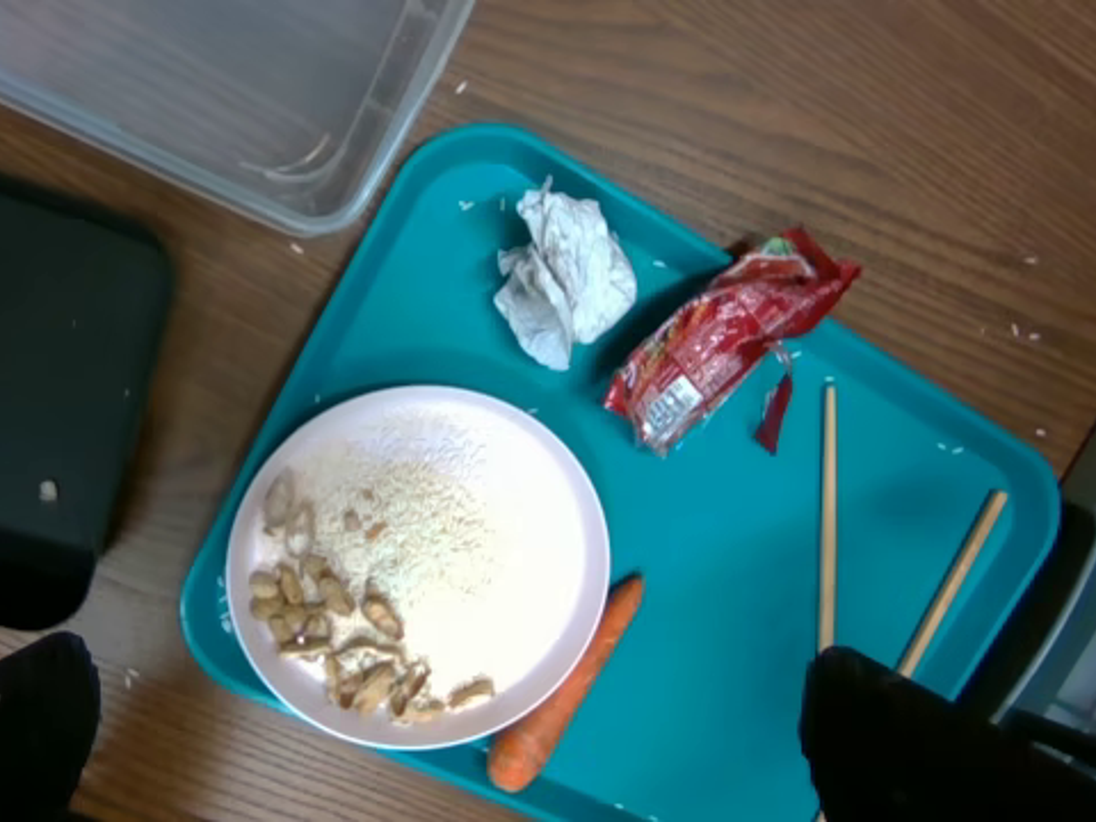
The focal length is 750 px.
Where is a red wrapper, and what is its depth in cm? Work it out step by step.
Position in the image: (766, 300)
Edges: (672, 446), (809, 241)
Span in the image = √((809 - 672)² + (446 - 241)²) = 247 px
Physical span ≈ 11.5 cm
Depth = focal length · physical span / span in the image = 750 · 11.5 / 247 = 34.9 cm
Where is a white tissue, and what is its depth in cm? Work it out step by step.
Position in the image: (569, 293)
Edges: (505, 318), (607, 226)
Span in the image = √((607 - 505)² + (318 - 226)²) = 137 px
Physical span ≈ 6.0 cm
Depth = focal length · physical span / span in the image = 750 · 6.0 / 137 = 32.8 cm
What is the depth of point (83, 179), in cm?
32.9
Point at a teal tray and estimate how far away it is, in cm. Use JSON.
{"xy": [681, 745], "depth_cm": 41.7}
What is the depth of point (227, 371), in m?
0.352
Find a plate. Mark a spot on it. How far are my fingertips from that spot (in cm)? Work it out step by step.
Where the fingertips would meet: pixel (444, 675), depth ≈ 9.5 cm
Plate: pixel (421, 423), depth ≈ 35.8 cm
Forward = object depth - fingertip depth = 35.8 - 9.5 = 26.3 cm
Right of the fingertips ≈ -1.4 cm
Down from the fingertips ≈ -2.9 cm
Total distance = √(forward² + right² + down²) = √(26.3² + (-1.4)² + (-2.9)²) = 26.5 cm
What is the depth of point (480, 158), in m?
0.345
